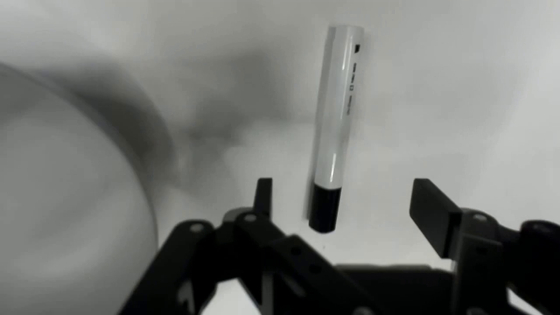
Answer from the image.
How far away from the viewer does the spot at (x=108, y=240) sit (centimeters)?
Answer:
20.8 cm.
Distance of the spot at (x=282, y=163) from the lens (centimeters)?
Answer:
22.7 cm.
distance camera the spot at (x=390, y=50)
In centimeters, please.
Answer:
21.6 cm.
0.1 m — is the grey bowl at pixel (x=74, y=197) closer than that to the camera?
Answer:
No.
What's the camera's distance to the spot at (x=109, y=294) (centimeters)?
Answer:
19.0 cm.
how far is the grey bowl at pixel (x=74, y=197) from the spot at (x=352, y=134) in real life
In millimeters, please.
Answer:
187 mm.
